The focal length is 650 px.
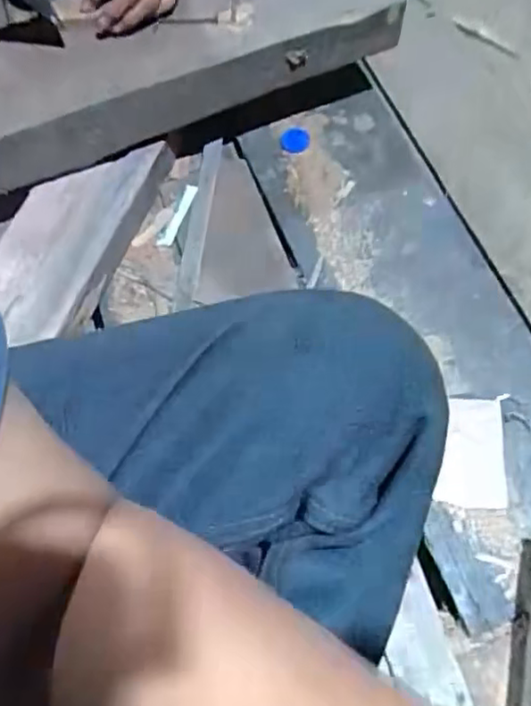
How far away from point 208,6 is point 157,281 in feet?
0.924

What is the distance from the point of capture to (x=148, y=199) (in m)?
0.756

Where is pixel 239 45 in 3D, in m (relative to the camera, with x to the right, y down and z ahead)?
(-0.028, -0.331, 0.685)

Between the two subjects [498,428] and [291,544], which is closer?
[291,544]

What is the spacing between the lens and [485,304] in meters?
0.668

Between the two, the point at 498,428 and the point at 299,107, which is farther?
the point at 299,107

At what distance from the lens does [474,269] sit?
0.685 m

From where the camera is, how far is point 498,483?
1.951 feet

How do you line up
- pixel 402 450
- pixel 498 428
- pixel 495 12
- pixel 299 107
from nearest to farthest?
1. pixel 402 450
2. pixel 498 428
3. pixel 299 107
4. pixel 495 12

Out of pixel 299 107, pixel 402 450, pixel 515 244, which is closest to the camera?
pixel 402 450

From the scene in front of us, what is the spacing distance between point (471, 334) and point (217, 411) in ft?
1.249

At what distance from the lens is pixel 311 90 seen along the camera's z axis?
2.415ft

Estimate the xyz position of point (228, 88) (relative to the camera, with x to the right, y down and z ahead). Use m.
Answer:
(-0.039, -0.283, 0.681)

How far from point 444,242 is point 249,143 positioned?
0.258 meters

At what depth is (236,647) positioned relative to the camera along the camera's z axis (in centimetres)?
20.8

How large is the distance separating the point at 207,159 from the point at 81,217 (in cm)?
17.3

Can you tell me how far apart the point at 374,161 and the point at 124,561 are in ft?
1.918

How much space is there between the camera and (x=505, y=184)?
72.6 cm

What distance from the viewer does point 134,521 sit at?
0.266m

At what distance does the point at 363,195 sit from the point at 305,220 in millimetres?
72

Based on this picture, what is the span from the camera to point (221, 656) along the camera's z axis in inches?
8.16

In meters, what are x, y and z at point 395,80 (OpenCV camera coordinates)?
(0.175, -0.366, 0.858)

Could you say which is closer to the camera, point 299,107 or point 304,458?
point 304,458
